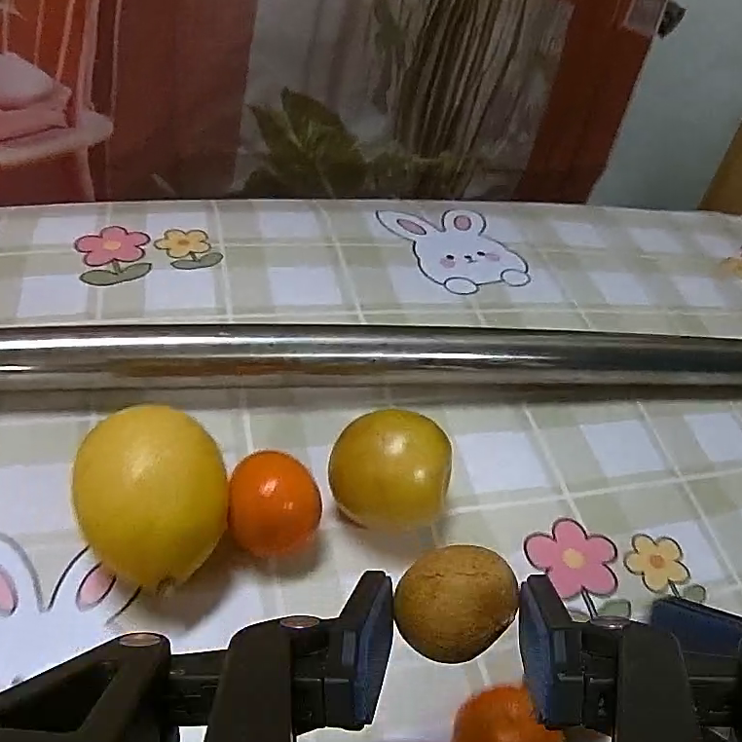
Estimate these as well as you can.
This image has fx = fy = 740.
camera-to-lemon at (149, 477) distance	211 millimeters.
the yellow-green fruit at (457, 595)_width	24 millimeters.
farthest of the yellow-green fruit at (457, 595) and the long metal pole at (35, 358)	The long metal pole.
